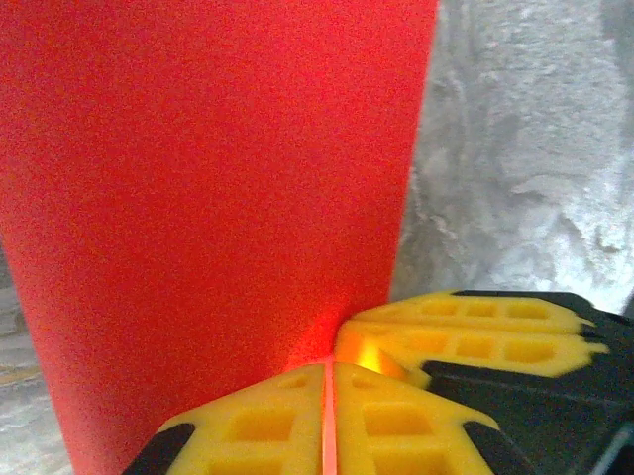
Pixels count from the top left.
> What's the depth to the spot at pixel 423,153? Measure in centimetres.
10.7 centimeters
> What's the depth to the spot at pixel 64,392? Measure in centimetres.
8.0 centimeters
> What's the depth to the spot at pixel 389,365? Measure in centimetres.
9.2 centimeters
